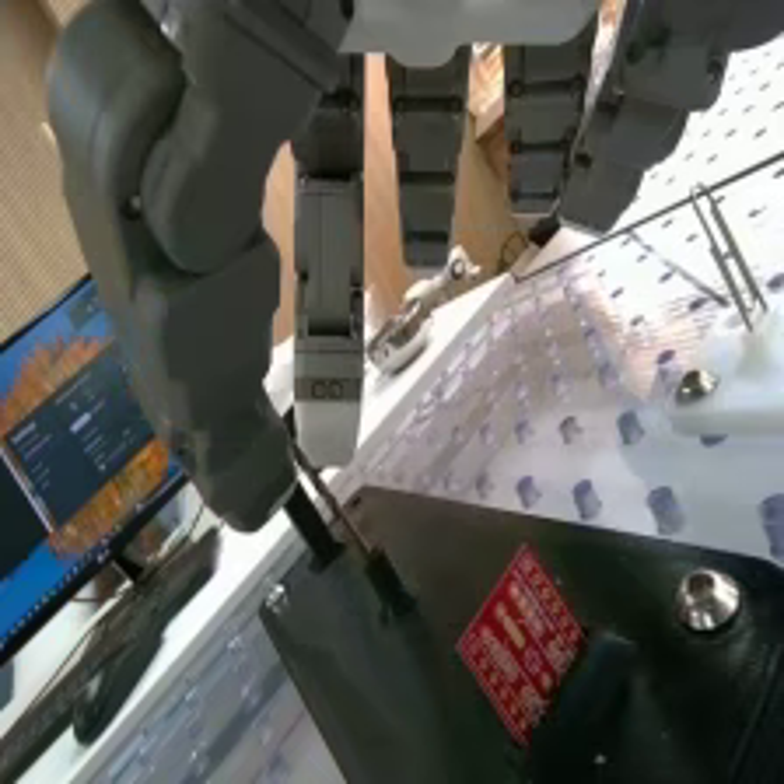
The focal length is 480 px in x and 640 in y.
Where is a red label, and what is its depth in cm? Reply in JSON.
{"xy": [523, 638], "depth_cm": 8.4}
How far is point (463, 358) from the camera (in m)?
0.318
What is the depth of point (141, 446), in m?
0.826
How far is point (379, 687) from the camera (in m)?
0.122
